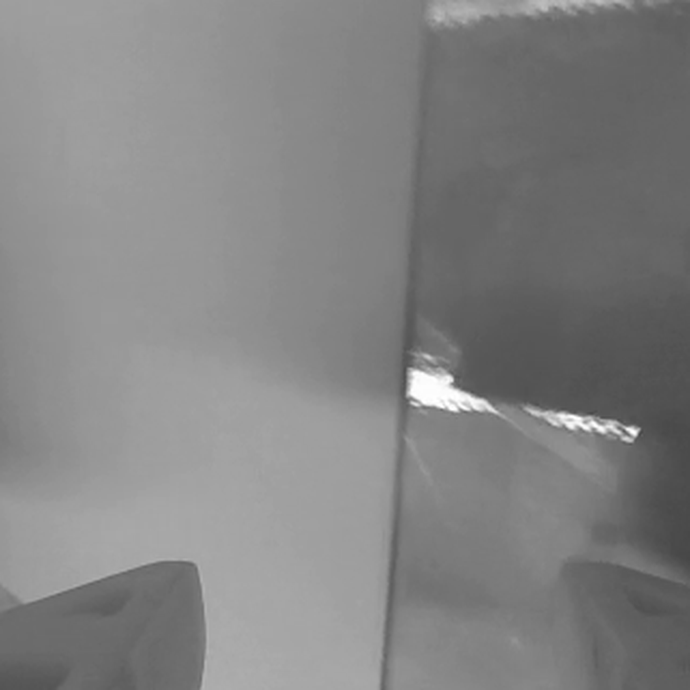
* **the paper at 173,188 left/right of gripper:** Left
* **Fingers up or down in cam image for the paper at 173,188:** Up
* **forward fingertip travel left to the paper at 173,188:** 45 millimetres
